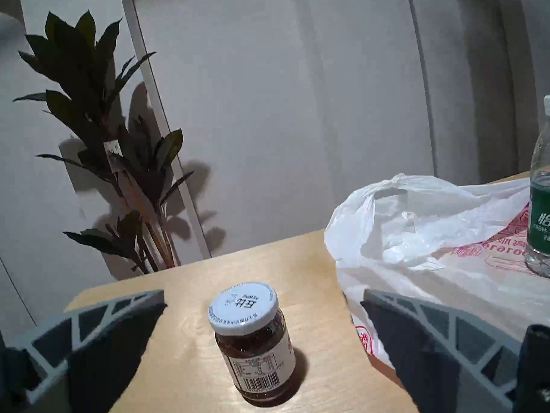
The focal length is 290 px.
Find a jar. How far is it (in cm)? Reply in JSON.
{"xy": [246, 318], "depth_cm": 20.4}
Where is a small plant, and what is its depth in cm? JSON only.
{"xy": [70, 57], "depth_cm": 92.2}
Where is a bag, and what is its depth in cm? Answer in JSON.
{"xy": [423, 238], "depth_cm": 37.1}
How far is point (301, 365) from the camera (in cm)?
26.3
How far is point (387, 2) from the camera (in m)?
1.250
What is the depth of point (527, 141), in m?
1.600
